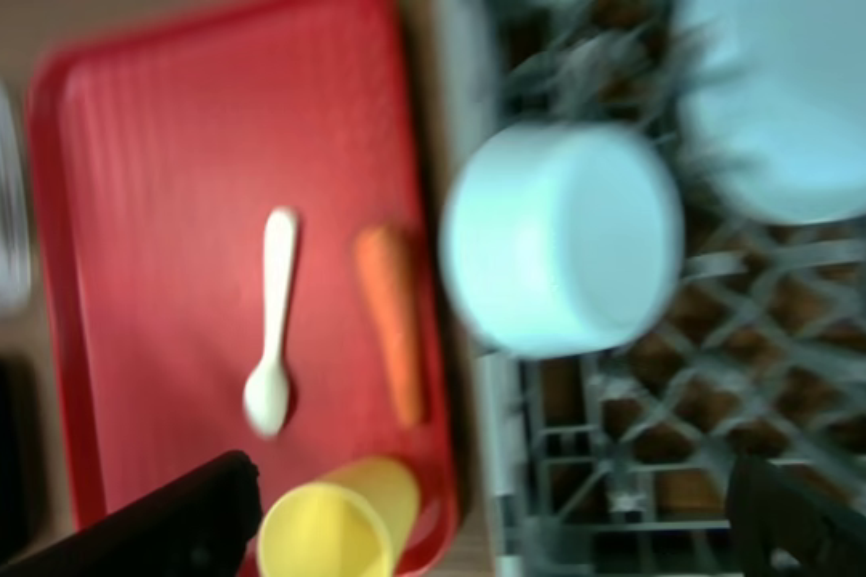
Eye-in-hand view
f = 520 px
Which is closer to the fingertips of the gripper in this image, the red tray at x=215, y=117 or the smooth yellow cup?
smooth yellow cup
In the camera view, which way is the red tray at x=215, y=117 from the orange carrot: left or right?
left
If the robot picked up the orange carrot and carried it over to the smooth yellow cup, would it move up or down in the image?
down
